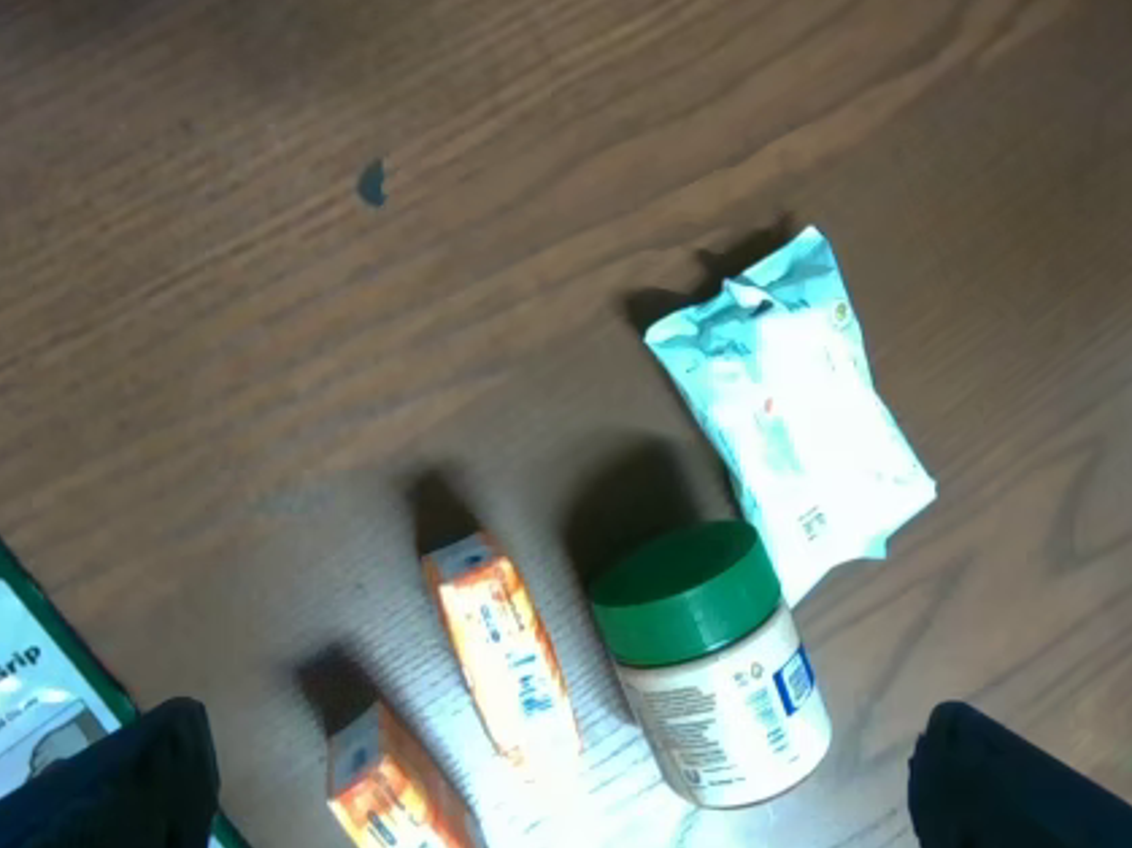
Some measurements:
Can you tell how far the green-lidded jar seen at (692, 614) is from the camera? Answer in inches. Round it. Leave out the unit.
11
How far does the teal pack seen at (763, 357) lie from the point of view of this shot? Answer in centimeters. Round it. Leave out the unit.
33
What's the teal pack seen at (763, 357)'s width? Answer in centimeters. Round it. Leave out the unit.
7
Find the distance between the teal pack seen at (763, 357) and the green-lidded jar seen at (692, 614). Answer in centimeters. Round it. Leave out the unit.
10
